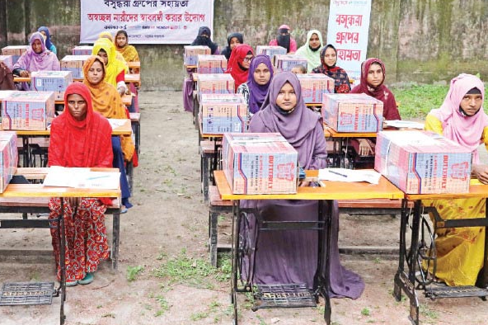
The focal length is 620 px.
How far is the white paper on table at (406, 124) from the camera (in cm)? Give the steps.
Edges: (383, 124), (424, 125)
Physical size ≈ 38.2 cm
Apparent size = sqrt((424 - 383)^2 + (125 - 124)^2) = 41 px
Distance = focal length * physical size / apparent size = 620 * 38.2 / 41 = 577.7 cm
